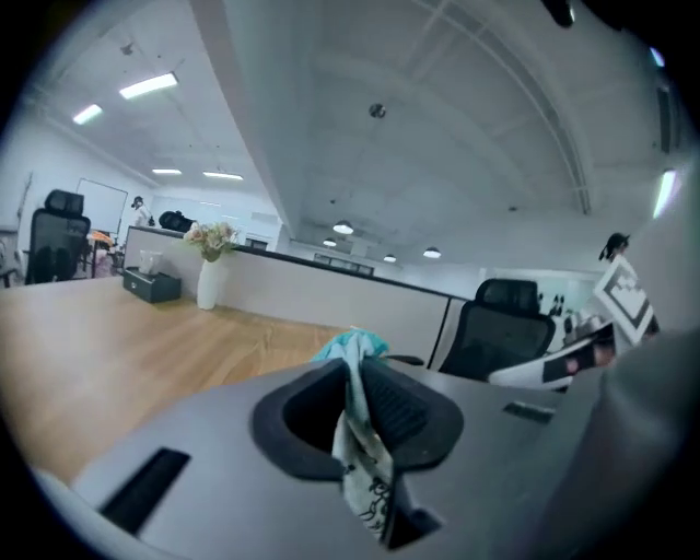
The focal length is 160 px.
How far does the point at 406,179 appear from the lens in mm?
3412

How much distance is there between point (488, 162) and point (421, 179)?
1.469 m

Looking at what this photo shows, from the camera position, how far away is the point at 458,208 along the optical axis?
3763 mm

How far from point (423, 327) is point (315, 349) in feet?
2.149

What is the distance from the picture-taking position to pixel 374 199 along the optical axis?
14.792 ft

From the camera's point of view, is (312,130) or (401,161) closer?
(312,130)

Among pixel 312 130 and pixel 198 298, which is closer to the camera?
pixel 198 298

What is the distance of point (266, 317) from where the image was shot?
1.971 ft

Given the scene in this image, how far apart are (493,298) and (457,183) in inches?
138.24

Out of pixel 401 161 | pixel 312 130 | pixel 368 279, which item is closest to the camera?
pixel 368 279

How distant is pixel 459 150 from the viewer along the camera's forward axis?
7.081 feet

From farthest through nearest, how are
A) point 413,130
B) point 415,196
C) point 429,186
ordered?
point 415,196
point 429,186
point 413,130

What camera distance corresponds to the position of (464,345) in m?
0.775

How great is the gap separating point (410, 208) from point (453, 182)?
1555mm

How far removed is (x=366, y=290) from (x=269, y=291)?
42.1 centimetres

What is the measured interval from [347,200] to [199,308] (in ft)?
16.533

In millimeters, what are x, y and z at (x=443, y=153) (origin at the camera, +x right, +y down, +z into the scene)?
(1709, -2292, 2375)

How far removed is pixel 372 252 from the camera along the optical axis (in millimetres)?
7277

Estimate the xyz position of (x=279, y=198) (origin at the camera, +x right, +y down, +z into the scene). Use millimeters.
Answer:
(-1396, -1556, 2904)

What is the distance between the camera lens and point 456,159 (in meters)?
2.372

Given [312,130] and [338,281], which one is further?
[312,130]

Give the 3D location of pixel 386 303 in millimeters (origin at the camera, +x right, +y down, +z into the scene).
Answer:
(174, 125, 782)

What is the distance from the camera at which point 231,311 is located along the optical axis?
55.3cm
